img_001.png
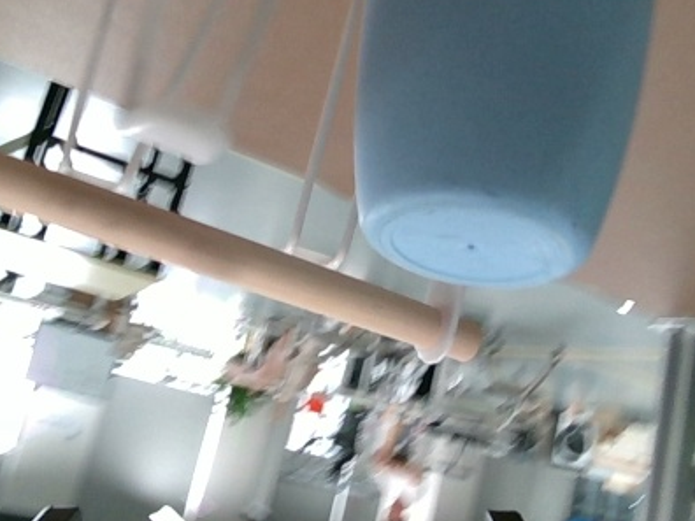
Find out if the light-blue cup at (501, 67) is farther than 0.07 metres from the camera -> yes
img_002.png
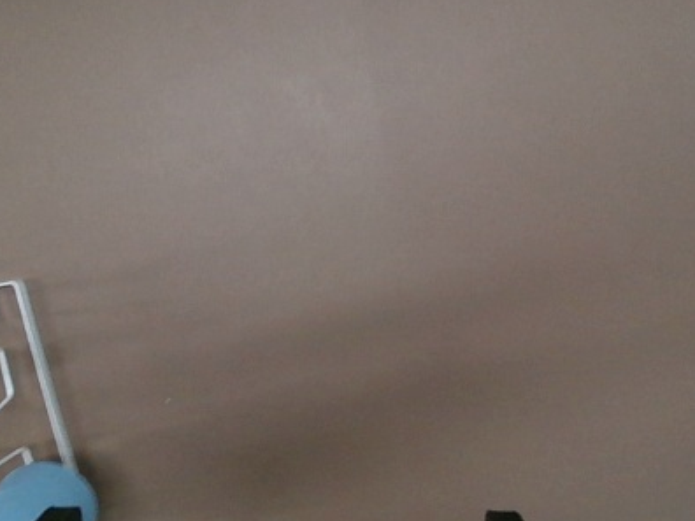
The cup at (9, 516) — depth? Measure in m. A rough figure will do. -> 0.47 metres
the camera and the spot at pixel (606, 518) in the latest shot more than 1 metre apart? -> no
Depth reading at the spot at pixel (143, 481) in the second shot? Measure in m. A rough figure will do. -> 0.57 metres
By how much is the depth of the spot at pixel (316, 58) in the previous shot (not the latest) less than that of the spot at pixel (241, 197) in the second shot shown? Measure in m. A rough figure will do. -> 0.14 metres
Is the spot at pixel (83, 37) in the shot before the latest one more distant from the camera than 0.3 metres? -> yes
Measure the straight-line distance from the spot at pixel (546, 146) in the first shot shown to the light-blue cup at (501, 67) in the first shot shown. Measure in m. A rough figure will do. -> 0.02 metres
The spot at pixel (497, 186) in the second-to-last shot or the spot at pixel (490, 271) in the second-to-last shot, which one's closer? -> the spot at pixel (497, 186) in the second-to-last shot
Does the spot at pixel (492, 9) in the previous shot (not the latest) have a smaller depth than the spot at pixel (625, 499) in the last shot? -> yes
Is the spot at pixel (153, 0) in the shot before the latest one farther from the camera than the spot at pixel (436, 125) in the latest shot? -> no
